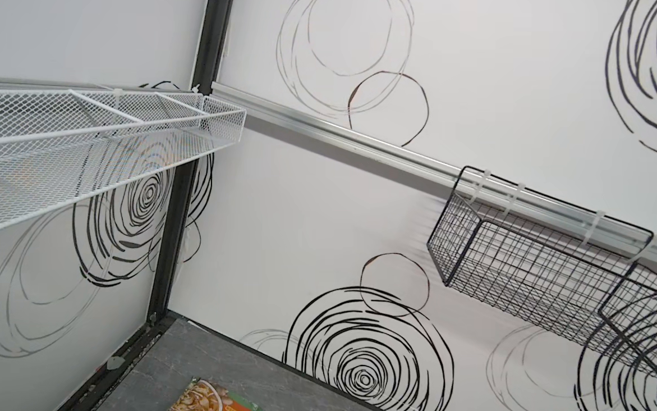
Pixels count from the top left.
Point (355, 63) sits 62 cm from the camera.
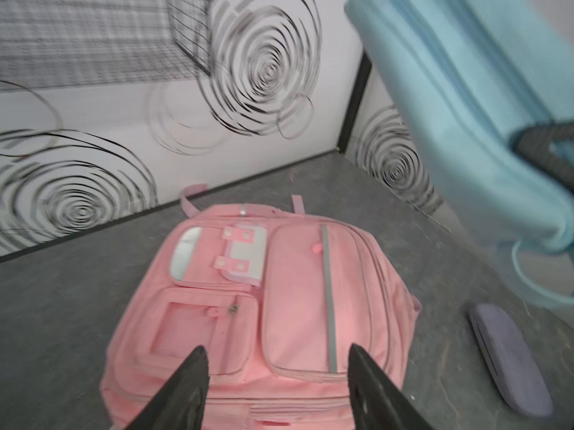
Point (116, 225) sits 51 cm from the camera.
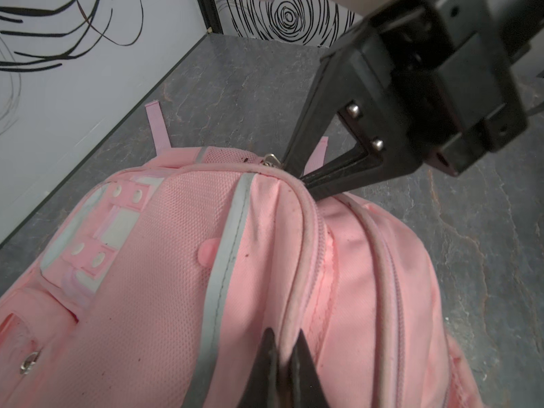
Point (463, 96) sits 8 cm from the camera.
